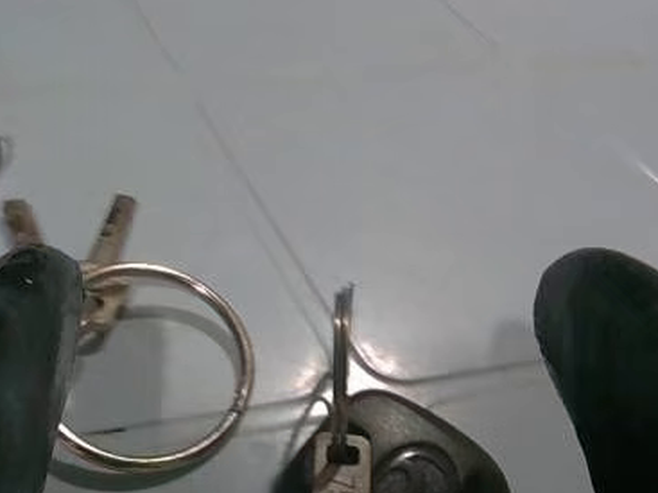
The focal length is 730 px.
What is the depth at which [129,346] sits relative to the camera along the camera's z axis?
0.425 feet

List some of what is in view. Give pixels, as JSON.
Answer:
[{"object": "silver ring", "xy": [160, 364]}]

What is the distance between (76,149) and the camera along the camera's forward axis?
0.165 m

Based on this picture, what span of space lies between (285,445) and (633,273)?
61mm

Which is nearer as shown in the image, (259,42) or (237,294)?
(237,294)

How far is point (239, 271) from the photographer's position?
0.487ft

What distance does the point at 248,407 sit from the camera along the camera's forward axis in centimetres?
12.7

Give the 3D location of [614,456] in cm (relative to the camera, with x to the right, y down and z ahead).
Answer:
(3.3, 2.4, 8.8)

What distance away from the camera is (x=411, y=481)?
0.112 meters

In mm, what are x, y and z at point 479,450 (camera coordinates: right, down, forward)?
(24, 32, 119)

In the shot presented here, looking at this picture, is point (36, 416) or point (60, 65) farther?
point (60, 65)

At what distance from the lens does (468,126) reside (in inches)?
8.02

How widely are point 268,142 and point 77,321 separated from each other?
0.288 feet

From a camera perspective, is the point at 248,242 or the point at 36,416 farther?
the point at 248,242

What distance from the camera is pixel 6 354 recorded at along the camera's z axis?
2.83 inches

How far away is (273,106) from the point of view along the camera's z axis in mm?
193

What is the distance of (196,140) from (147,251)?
0.041 meters

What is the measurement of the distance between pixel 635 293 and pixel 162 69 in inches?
5.78
